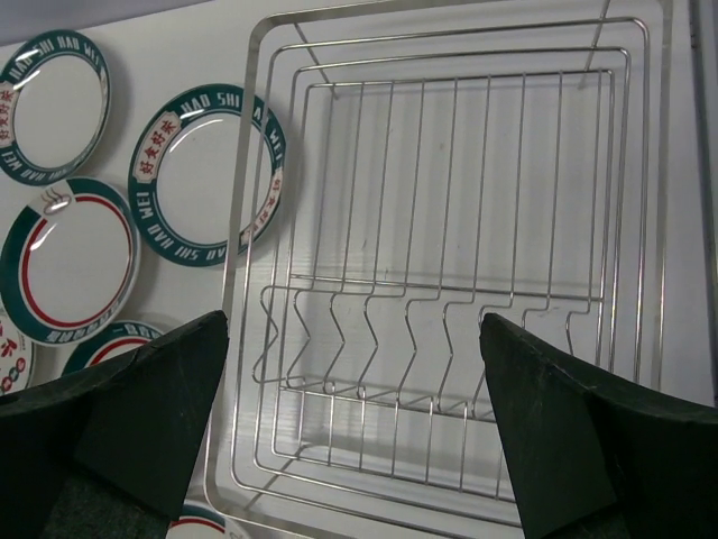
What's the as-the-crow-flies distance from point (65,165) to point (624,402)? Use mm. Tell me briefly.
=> The distance of point (65,165) from point (624,402) is about 648 mm.
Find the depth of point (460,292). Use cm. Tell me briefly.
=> Point (460,292) sits 39.6 cm from the camera.
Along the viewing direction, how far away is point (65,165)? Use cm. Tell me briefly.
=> The depth of point (65,165) is 54.4 cm.
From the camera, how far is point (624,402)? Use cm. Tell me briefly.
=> The range from the camera to point (624,402) is 7.4 cm.
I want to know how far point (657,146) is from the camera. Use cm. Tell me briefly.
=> From where the picture was taken, point (657,146) is about 36.1 cm away.
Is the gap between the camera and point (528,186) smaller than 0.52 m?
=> yes
